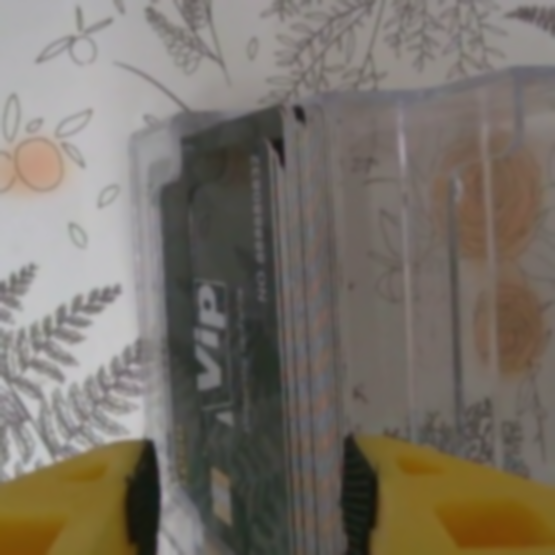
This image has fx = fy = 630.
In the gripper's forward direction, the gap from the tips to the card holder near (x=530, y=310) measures 3.7 inches.
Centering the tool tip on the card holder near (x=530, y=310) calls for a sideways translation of 3.5 inches right.
